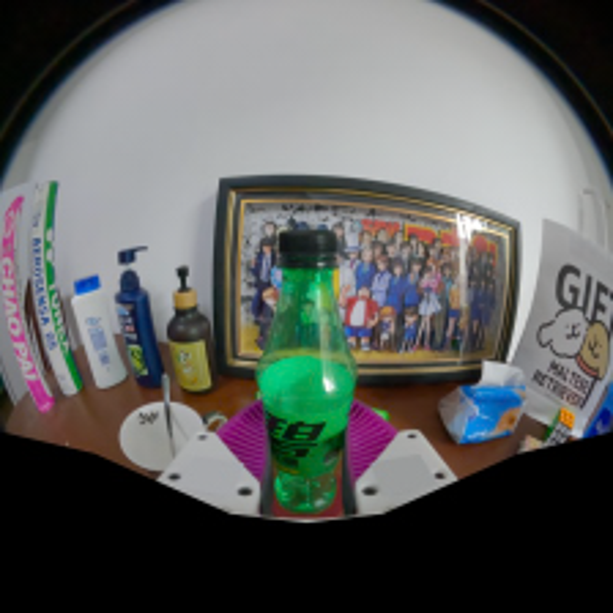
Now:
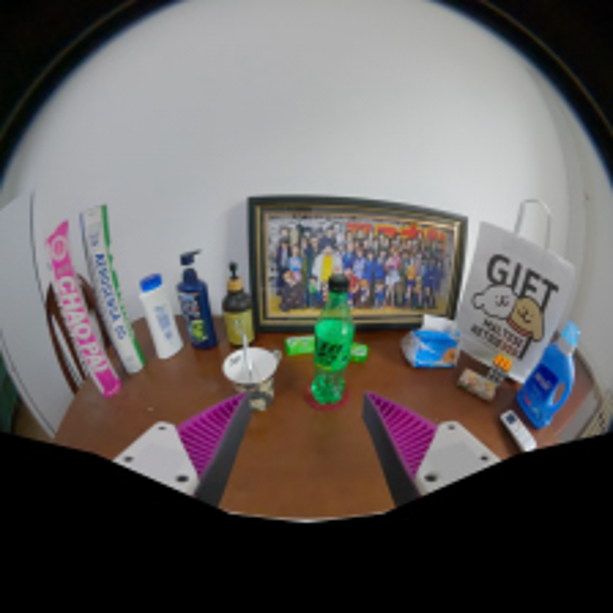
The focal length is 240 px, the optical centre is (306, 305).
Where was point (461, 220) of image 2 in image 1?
[512, 225]
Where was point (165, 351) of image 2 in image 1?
[101, 379]
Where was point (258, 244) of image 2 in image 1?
[229, 246]
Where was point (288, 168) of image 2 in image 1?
[282, 147]
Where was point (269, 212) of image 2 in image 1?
[248, 200]
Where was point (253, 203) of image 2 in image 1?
[225, 187]
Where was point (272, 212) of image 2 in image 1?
[253, 200]
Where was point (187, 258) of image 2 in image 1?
[127, 255]
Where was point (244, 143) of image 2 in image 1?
[229, 121]
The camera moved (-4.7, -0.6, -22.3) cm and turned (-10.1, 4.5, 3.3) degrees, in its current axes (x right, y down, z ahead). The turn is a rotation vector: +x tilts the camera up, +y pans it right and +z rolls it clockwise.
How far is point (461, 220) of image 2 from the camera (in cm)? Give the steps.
In image 1: (512, 225)
Lens distortion: too large to triangulate
Depth by eye ≈ 55.5 cm
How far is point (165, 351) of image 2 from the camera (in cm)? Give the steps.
In image 1: (101, 379)
Lens distortion: too large to triangulate
Depth by eye ≈ 51.4 cm
